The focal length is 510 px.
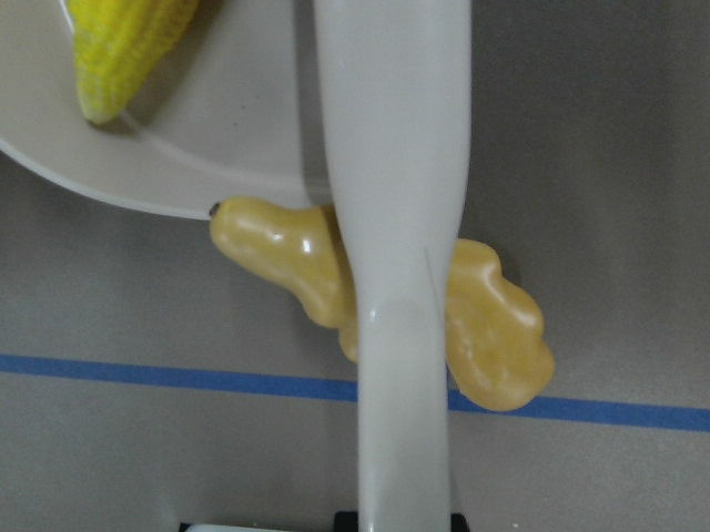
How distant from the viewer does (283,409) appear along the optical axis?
0.790 ft

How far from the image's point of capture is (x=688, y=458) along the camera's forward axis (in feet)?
0.685

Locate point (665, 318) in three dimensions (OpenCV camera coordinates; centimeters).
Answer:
(11.9, 2.1, 19.7)

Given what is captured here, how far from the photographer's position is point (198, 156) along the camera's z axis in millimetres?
217

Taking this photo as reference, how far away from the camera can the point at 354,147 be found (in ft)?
0.382

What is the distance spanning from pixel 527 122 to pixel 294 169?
0.301 ft

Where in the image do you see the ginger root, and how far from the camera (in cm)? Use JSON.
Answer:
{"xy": [488, 321], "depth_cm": 18.3}

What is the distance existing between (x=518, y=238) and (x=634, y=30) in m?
0.081

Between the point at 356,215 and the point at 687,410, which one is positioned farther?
the point at 687,410

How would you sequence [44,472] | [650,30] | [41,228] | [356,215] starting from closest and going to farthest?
1. [356,215]
2. [650,30]
3. [41,228]
4. [44,472]

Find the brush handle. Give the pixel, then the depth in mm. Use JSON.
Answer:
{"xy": [399, 167], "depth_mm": 115}

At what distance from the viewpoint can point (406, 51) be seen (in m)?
0.112

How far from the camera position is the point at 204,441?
0.254 metres

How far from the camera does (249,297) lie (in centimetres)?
23.0

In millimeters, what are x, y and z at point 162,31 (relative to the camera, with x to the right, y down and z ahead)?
(-71, -86, 188)

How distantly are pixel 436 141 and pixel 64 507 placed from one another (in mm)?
296

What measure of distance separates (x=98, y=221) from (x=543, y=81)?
198 millimetres

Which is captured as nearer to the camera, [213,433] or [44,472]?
[213,433]

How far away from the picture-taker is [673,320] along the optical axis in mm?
197
